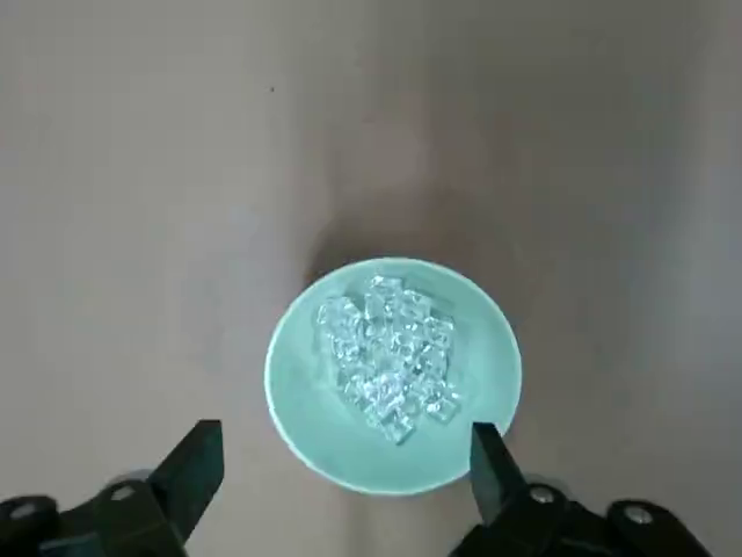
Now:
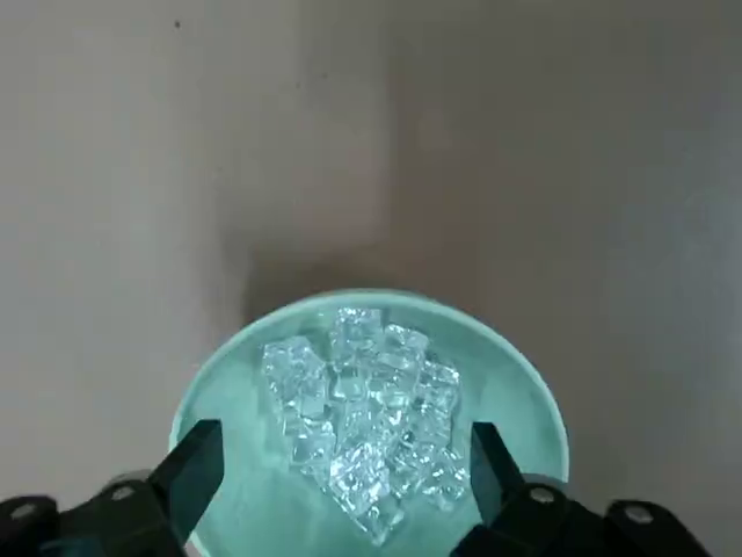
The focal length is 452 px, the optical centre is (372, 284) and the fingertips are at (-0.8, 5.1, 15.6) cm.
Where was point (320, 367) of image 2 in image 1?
[357, 318]
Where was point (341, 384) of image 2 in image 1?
[371, 330]
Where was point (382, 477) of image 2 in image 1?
[398, 397]
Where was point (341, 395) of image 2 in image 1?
[371, 337]
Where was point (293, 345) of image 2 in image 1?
[340, 302]
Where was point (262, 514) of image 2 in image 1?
[315, 421]
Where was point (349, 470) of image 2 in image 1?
[375, 392]
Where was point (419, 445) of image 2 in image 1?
[424, 375]
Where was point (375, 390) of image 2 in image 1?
[395, 334]
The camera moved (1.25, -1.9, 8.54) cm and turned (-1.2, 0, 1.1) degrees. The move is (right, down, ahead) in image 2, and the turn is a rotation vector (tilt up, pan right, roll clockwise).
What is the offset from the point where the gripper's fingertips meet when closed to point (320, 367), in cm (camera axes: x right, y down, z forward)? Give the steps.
Same point in image 1: (357, 318)
Lens distortion: small
With the camera's turn undone = (357, 318) rotated by (1.2, 0, -1.1) degrees = (358, 309)
Shift in y = 309 - 367 = -58 px
Pixels from centre = 309 - 284 = 25 px
Depth = (focal length · move down - pixels from centre · move ahead) / shift = (452 · (-1.9) - 25 · 8.54) / (-58) = (-858.8 - 213.5) / (-58) = -1072.3 / (-58) = 18.5 cm
Right of the camera = (x - centre x) · depth / focal length = (320 - 372) · 18.5 / 452 = -2.1 cm
Down from the camera = (y - centre y) · depth / focal length = (367 - 284) · 18.5 / 452 = 3.4 cm
From the fingertips = (right, down, depth) - fingertips = (-2.1, 3.4, 18.5) - (-0.8, 5.1, 15.6) = (-1.3, -1.7, 2.9) cm
If I closed now, would that point be between the fingertips? no
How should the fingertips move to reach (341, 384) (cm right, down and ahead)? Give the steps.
Same point in image 1: (371, 330)
Lens distortion: small
With the camera's turn undone = (371, 330) rotated by (1.2, 0, -1.1) degrees = (372, 320)
Shift in y = 320 - 384 = -64 px
Pixels from centre = 320 - 284 = 36 px
Depth = (focal length · move down - pixels from centre · move ahead) / shift = (452 · (-1.9) - 36 · 8.54) / (-64) = (-858.8 - 307.44) / (-64) = -1166.24 / (-64) = 18.2 cm
Right of the camera = (x - centre x) · depth / focal length = (341 - 372) · 18.2 / 452 = -1.2 cm
Down from the camera = (y - centre y) · depth / focal length = (384 - 284) · 18.2 / 452 = 4.0 cm
From the fingertips = (right, down, depth) - fingertips = (-1.2, 4.0, 18.2) - (-0.8, 5.1, 15.6) = (-0.4, -1.1, 2.6) cm
If I closed now, would that point be between the fingertips? no
